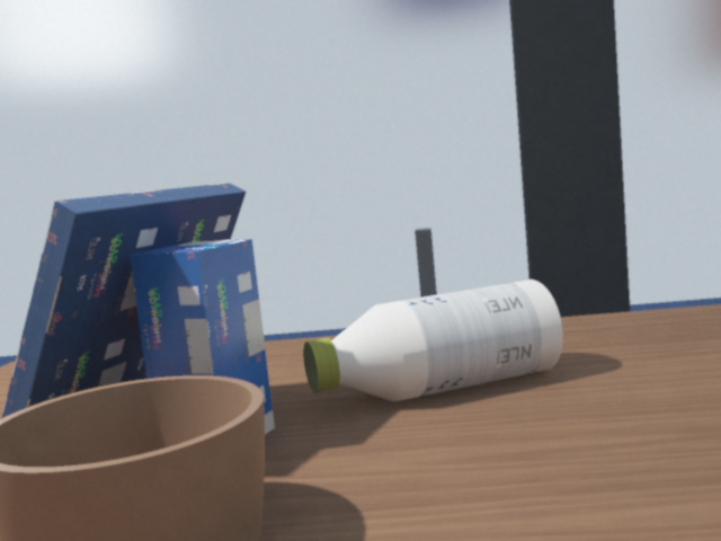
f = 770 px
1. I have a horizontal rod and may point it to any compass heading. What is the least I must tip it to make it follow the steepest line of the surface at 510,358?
69°
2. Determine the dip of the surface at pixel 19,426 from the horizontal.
87°
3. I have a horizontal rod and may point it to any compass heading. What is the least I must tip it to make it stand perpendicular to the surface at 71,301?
29°
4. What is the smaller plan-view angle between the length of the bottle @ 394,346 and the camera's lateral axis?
19°
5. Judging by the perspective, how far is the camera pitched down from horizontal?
8°
